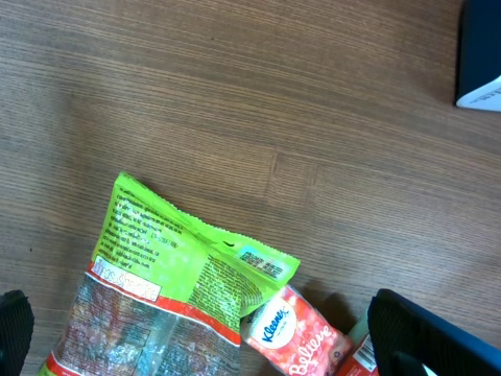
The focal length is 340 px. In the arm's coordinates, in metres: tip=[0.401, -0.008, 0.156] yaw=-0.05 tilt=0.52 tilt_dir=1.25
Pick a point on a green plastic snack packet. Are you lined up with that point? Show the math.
Green plastic snack packet: pixel (182, 275)
Spot straight below the gripper: (171, 247)
Gap right in the image ≈ 0.008 m
Gap up in the image ≈ -0.019 m
Image right, in the arm's axes = (cos(yaw), sin(yaw)) = (cos(-0.05), sin(-0.05)) = (0.999, -0.050)
Image up, in the arm's axes = (-sin(yaw), cos(yaw)) = (0.050, 0.999)
Move = gap right · image right + gap up · image up = 0.008 · (0.999, -0.050) + (-0.019) · (0.050, 0.999) = (0.007, -0.019) m
Goal = tip + move = (0.401, -0.008) + (0.007, -0.019) = (0.408, -0.027) m
Length of the move = √(0.007² + (-0.019)²) = 0.02025 m
Lined up (within 0.02 m)? 0.02025 ≥ 0.02, so no
